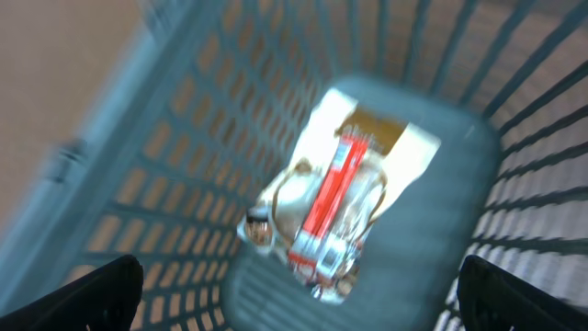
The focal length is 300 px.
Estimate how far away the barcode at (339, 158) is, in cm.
37.8
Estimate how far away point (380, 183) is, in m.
0.346
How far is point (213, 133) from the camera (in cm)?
24.9
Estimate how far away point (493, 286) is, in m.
0.074
